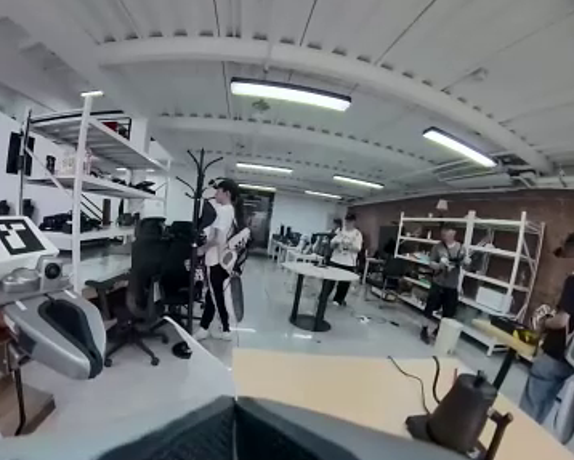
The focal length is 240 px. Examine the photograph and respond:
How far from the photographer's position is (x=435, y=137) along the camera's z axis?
2.669 metres

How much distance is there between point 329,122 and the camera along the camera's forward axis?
3706mm

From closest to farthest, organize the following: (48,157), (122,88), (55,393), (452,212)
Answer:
(55,393)
(48,157)
(122,88)
(452,212)

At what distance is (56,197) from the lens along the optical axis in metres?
3.728

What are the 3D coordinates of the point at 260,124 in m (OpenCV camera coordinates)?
(-0.388, -1.745, 3.914)

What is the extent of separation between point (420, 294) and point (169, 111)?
5.802 metres

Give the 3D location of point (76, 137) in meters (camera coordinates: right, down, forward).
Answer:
(-1.737, -0.899, 1.581)

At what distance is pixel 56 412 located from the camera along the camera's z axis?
2.435 ft

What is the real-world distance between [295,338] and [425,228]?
413.9 cm

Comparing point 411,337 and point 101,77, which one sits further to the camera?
point 411,337

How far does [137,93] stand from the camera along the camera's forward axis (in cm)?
271.9

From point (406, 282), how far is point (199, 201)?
16.380 feet

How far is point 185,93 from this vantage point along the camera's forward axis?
2966 mm

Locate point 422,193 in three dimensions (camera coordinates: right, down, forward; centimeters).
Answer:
(317.7, -92.7, 559.0)

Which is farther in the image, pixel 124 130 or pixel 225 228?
pixel 124 130

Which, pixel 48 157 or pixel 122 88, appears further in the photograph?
pixel 122 88

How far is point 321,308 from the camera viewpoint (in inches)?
117.76

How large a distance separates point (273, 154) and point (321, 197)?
1.499 meters

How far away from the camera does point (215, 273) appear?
6.590 ft

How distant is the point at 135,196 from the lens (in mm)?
2478

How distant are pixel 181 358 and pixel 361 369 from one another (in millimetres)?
1623

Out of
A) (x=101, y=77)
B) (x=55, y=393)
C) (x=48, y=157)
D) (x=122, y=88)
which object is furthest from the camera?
(x=122, y=88)

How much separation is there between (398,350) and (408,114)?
2944 millimetres
